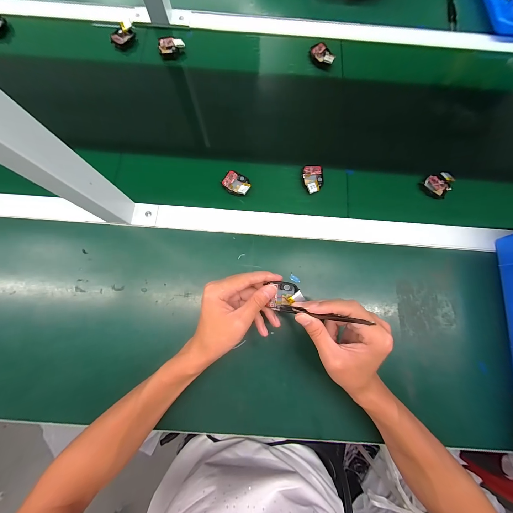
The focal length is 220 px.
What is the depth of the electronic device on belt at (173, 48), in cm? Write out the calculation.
Edge pixels: (157, 47), (185, 47)
True size ≈ 5.6 cm
Size in pixels = 185 - 157 = 28 px
Depth = focal length · true size / size in pixels = 220 · 5.6 / 28 = 44.0 cm
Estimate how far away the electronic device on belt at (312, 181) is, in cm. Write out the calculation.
Edge pixels: (311, 165), (311, 194)
True size ≈ 5.1 cm
Size in pixels = 194 - 165 = 29 px
Depth = focal length · true size / size in pixels = 220 · 5.1 / 29 = 38.7 cm
